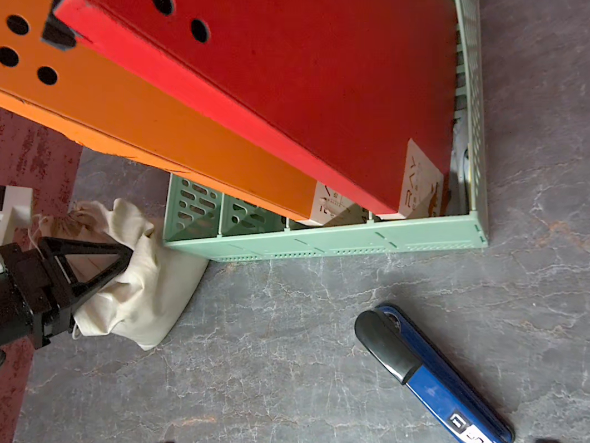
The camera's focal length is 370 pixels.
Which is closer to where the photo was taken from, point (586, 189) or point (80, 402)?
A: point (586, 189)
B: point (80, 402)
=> A
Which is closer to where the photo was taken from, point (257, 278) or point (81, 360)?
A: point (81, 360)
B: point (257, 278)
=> B
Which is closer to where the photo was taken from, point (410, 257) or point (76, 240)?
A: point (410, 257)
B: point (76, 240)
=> A
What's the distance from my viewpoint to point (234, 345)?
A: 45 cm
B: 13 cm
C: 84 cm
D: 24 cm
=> A
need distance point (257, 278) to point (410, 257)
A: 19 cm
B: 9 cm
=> A
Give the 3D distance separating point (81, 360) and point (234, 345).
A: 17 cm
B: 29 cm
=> B
